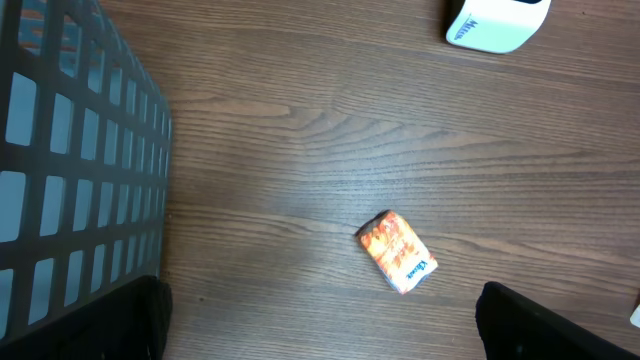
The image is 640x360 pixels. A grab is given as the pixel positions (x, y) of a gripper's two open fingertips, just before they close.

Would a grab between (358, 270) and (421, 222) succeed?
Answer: Yes

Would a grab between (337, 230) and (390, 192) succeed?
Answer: No

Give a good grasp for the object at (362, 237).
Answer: [[367, 270], [418, 229]]

